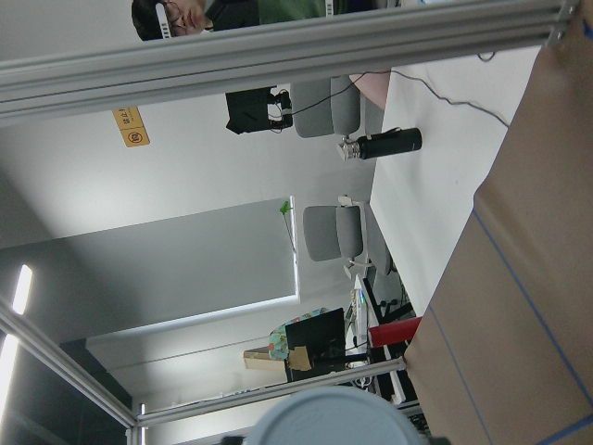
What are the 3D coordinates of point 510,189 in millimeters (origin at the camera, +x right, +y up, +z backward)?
(364, 54, -731)

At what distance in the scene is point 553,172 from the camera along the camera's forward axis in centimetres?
62.6

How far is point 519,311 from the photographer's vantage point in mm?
773

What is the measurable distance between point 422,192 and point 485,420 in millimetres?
658

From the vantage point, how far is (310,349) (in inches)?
90.72

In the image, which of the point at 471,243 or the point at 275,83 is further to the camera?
the point at 471,243

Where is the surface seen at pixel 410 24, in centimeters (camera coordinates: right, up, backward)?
(12.9, 22.6, -49.2)

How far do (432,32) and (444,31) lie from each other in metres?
0.015

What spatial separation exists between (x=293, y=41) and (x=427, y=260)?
41.77 inches

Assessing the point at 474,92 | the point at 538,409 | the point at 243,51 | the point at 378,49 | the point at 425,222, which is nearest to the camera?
the point at 243,51

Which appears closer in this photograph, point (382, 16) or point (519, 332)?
point (382, 16)

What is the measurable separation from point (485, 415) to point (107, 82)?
39.30 inches

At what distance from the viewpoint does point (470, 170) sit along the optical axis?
1.045 m

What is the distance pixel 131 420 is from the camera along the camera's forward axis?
1323 mm

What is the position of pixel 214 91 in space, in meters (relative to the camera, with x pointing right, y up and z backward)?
(-0.097, 0.151, -0.498)

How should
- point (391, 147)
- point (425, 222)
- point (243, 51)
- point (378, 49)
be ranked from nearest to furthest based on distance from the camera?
point (243, 51) → point (378, 49) → point (391, 147) → point (425, 222)

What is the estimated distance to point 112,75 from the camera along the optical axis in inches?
18.03

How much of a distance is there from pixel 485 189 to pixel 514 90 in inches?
8.17

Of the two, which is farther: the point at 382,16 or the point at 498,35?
the point at 498,35

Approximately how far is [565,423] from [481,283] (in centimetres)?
28.3

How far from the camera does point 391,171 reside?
1570mm

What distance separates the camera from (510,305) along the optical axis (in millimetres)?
799

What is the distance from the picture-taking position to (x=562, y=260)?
2.101 ft
